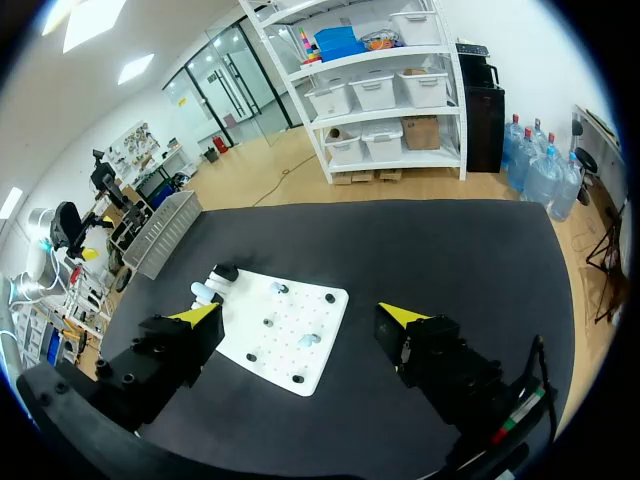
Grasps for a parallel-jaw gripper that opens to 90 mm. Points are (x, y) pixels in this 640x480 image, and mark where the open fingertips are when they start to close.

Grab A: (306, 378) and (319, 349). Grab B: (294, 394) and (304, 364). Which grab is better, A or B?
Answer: B

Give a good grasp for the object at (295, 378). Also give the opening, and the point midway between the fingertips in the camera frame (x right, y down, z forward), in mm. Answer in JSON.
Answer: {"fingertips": [[294, 393], [304, 364]], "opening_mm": 43, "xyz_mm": [-10, 184, 220]}

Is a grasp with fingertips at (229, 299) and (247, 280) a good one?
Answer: No

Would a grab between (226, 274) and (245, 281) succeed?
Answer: No

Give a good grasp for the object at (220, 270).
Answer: [[216, 278], [246, 272]]

